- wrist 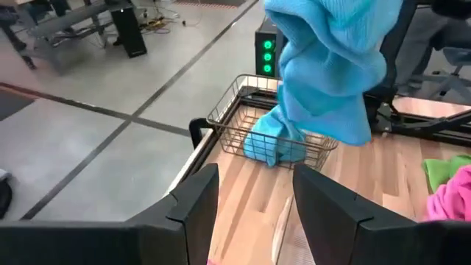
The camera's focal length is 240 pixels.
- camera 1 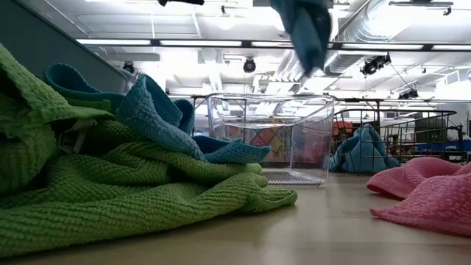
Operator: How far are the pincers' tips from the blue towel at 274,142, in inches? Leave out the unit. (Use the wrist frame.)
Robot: 17.1
